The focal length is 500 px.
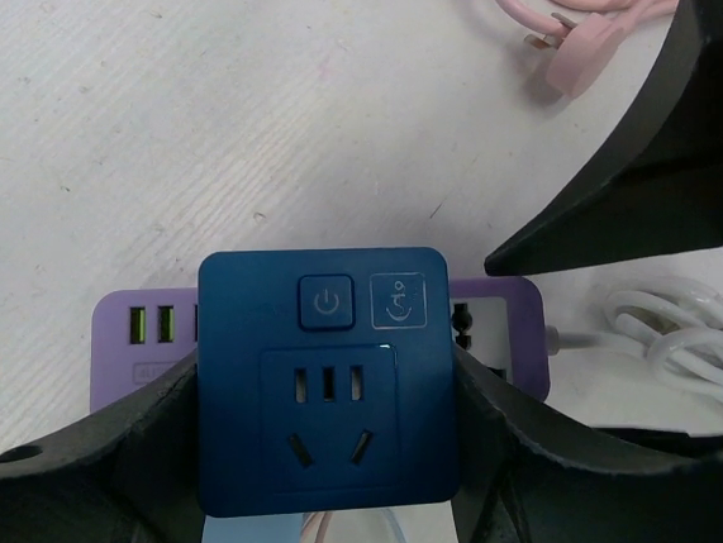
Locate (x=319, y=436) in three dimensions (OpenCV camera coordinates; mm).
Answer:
(-9, 36, 109)

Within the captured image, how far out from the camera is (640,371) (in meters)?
0.266

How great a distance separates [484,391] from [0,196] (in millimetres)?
189

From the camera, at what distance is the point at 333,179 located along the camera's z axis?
0.222 meters

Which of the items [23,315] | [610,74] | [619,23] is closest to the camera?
[23,315]

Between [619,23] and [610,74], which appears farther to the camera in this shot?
[610,74]

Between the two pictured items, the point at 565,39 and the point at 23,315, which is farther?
the point at 565,39

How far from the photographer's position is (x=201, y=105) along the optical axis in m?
0.207

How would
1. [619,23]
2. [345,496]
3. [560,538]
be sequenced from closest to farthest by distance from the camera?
[560,538] → [345,496] → [619,23]

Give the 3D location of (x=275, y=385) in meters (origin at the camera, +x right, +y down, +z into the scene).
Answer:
(-0.019, 0.025, 0.110)

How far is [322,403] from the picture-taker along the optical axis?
0.362 ft

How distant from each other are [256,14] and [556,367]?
22.1cm

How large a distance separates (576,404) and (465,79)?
175 millimetres

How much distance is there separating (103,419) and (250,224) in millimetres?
130

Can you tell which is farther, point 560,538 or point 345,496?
point 345,496

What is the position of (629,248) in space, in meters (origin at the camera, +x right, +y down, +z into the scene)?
(0.093, -0.008, 0.170)

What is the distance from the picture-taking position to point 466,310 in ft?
0.573

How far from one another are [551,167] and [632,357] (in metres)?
0.112

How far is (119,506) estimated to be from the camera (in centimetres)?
7.7

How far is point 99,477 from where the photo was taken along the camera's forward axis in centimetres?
7.0

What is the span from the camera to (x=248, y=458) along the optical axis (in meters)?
0.107

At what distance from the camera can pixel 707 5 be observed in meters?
0.096

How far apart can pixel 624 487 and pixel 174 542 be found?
0.290 feet
